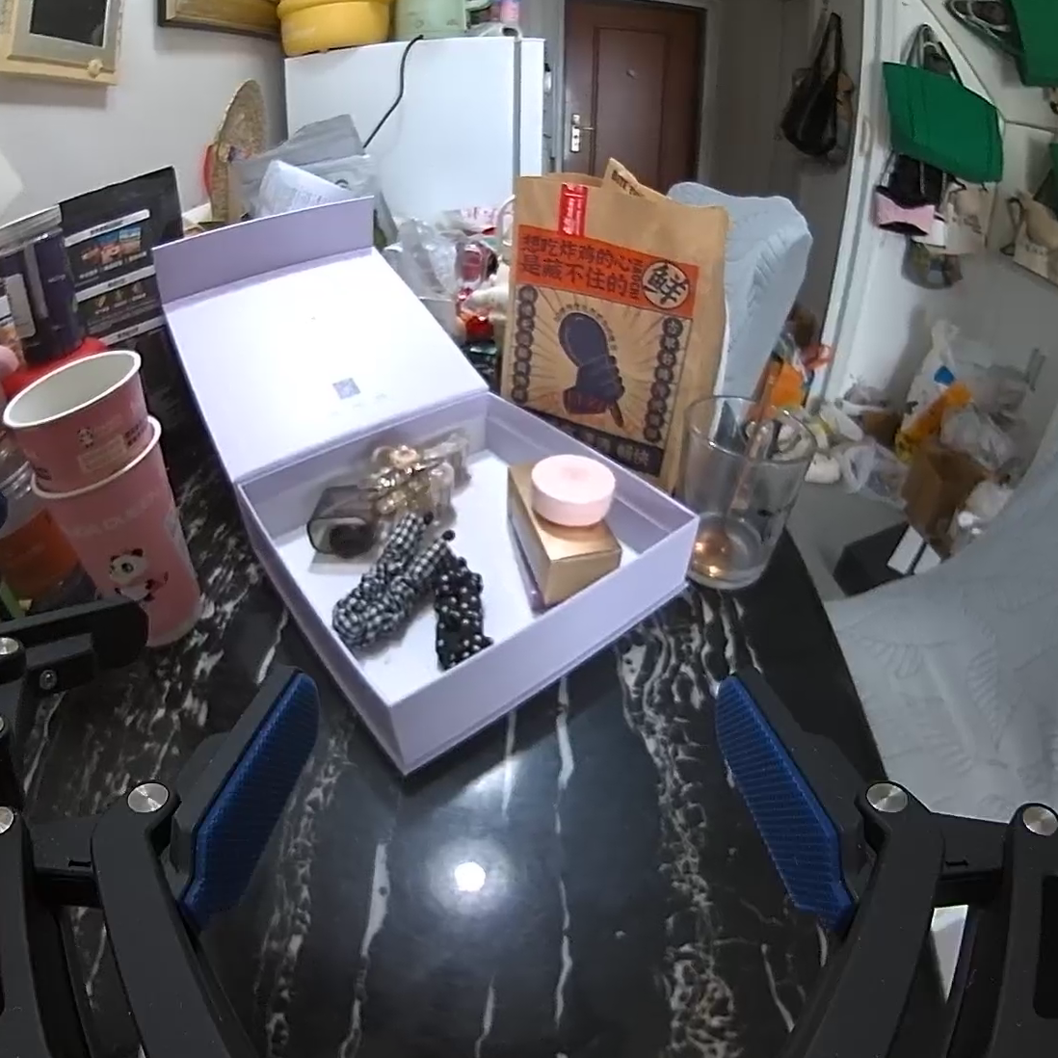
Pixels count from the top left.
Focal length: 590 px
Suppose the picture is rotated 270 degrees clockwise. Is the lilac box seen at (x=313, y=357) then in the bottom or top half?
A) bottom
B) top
A)
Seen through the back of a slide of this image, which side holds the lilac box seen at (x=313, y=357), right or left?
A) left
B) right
B)
